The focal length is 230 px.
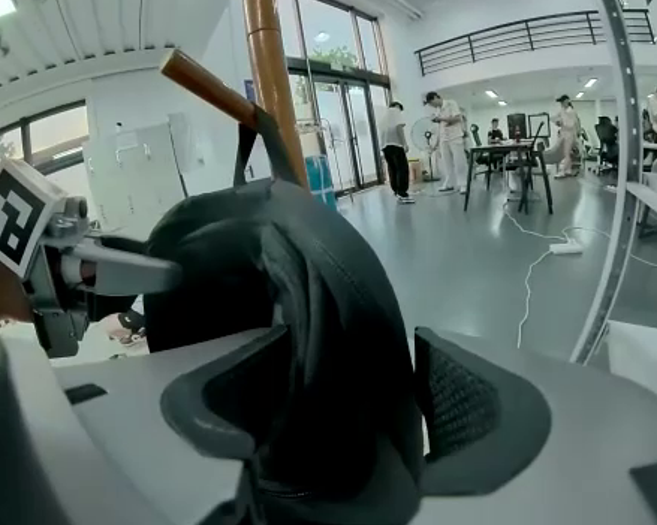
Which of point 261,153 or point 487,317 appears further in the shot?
point 261,153

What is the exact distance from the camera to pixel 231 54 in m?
2.169

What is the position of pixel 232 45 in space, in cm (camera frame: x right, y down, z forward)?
(-141.4, -289.2, 212.4)

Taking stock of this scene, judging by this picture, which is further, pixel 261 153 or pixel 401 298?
pixel 261 153

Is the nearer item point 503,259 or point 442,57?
point 503,259

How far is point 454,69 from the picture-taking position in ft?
12.150

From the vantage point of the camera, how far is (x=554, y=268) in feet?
3.520

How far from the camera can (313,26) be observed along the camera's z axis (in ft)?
9.343

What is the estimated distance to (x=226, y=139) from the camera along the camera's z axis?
250.9cm

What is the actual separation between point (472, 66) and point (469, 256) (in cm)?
529.3

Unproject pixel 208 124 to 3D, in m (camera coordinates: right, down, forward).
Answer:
(-1.541, -1.649, 2.324)

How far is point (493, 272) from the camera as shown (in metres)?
1.269

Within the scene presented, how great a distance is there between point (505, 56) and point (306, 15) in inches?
171.75

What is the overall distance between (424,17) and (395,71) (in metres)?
1.862

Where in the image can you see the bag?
[300,314]

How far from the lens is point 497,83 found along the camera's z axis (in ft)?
10.474

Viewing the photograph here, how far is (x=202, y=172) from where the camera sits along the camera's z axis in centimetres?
220.5

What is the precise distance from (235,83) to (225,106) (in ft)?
11.202
